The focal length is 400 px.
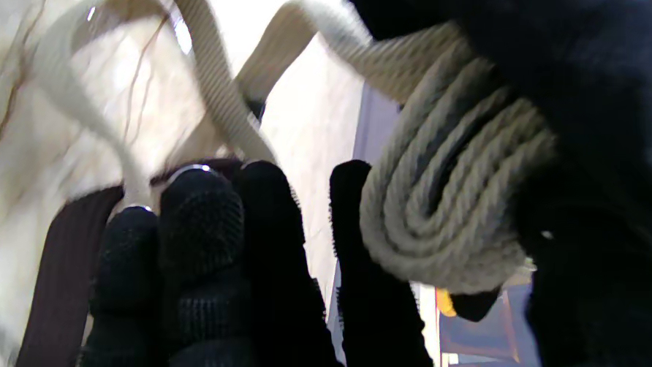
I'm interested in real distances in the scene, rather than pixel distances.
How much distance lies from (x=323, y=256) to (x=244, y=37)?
29.0 centimetres

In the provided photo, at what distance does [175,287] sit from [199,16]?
0.873 feet

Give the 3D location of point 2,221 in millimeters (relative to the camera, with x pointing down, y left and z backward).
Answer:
(16, 136, -157)

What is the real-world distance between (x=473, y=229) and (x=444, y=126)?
0.078 ft

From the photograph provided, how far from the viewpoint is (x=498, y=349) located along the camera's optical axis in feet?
1.253

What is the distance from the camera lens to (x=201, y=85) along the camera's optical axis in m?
0.312

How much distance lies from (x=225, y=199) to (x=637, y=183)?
70 millimetres

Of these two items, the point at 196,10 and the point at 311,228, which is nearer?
the point at 196,10

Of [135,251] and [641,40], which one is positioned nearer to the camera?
[641,40]

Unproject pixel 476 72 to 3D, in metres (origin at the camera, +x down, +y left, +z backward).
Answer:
(-0.024, -0.032, -0.090)

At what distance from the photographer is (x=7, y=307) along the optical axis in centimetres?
15.2

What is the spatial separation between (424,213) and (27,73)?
0.629 feet

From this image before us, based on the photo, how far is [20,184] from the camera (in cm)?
16.7

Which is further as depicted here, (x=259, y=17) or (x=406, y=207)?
(x=259, y=17)

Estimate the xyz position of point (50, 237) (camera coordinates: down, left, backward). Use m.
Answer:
(0.025, 0.125, -0.171)

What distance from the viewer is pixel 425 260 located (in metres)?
0.095

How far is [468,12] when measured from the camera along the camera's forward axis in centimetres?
7.9

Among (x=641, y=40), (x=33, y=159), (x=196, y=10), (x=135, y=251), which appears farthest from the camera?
(x=196, y=10)

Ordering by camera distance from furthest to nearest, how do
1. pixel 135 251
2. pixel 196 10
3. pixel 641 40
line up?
pixel 196 10
pixel 135 251
pixel 641 40

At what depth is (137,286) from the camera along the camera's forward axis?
8.4 cm

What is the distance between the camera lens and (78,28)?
0.212m

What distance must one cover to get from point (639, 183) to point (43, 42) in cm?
23.4

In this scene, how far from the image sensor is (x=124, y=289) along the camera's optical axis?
0.083m
